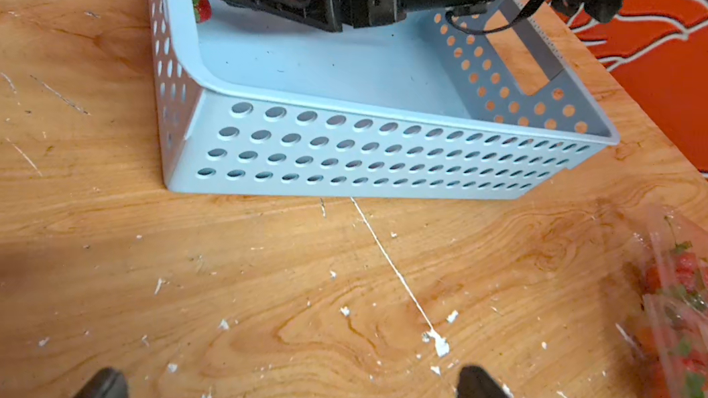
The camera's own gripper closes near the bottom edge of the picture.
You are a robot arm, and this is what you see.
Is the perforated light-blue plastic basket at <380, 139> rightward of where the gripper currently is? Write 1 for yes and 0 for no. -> 1
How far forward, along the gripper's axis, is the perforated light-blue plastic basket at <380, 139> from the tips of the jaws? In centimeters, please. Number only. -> 13.4
